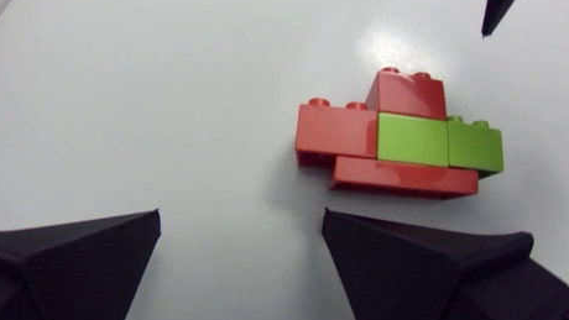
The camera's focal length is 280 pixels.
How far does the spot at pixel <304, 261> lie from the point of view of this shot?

The spot at pixel <304, 261> sits about 125 mm away.

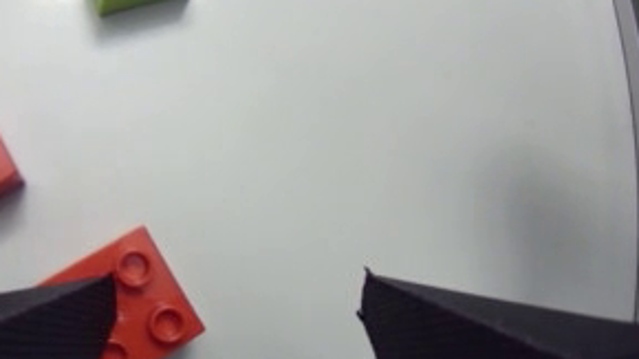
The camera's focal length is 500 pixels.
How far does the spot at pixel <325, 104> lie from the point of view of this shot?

The spot at pixel <325, 104> sits about 166 mm away.

